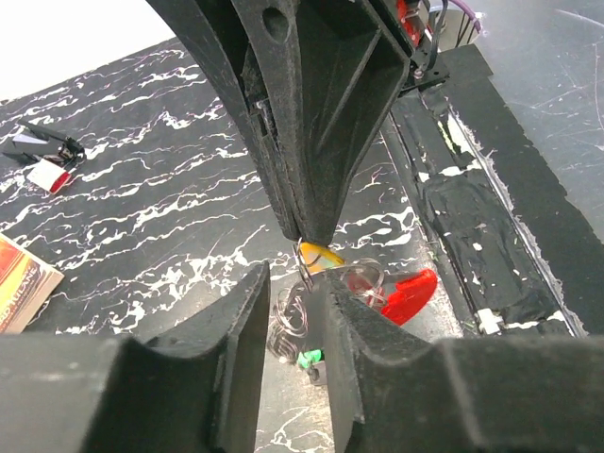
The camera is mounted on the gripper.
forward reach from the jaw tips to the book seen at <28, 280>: 15.4 cm
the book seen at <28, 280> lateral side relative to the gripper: left
